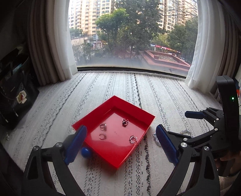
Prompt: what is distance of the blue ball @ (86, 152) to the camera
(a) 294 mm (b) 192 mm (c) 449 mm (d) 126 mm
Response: (b)

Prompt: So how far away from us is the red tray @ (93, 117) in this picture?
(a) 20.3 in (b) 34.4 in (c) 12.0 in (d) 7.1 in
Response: (c)

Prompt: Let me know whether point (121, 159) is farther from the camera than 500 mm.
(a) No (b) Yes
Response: (a)

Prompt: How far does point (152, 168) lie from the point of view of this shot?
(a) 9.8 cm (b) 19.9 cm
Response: (b)

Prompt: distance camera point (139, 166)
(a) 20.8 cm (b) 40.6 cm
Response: (a)

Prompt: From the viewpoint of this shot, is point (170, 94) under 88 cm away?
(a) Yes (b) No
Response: (a)

